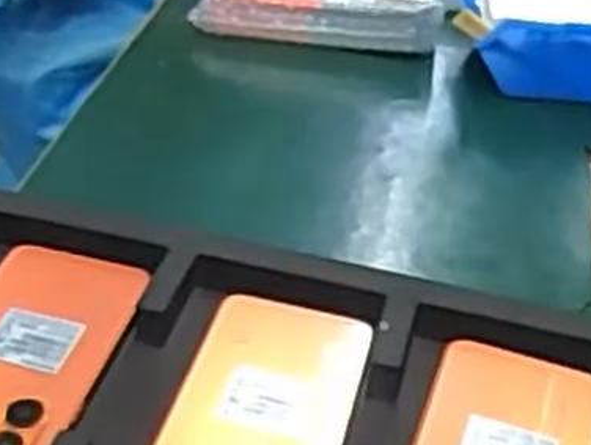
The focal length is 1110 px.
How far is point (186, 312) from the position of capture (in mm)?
567

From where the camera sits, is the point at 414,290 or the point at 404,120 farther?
the point at 404,120

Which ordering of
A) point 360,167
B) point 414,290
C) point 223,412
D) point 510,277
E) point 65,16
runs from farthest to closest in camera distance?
point 65,16, point 360,167, point 510,277, point 414,290, point 223,412

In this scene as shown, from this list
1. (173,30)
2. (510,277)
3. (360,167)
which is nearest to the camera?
(510,277)

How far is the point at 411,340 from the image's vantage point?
54.2 centimetres

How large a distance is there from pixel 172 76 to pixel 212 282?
11.47 inches

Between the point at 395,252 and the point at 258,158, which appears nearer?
the point at 395,252

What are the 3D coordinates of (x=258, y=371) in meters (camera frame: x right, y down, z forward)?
(-0.017, 0.069, 0.529)

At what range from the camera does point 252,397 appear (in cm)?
51.4

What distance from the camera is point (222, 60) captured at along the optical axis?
0.87m

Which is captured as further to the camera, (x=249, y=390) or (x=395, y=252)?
(x=395, y=252)

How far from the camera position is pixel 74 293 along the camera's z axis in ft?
1.85

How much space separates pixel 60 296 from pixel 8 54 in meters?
0.59

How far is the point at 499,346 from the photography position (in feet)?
1.82

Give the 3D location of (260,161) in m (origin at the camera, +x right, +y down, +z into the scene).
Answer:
(-0.024, -0.041, 0.744)

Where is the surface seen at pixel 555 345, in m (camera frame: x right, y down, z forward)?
(0.126, 0.059, 0.551)

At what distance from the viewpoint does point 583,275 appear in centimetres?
64.1

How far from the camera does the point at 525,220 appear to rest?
67.6 cm

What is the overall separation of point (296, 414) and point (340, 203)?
0.21 meters

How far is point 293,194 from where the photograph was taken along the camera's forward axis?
0.70m

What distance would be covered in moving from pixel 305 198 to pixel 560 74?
0.23m

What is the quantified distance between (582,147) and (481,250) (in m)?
0.15

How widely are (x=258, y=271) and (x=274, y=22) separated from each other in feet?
1.06
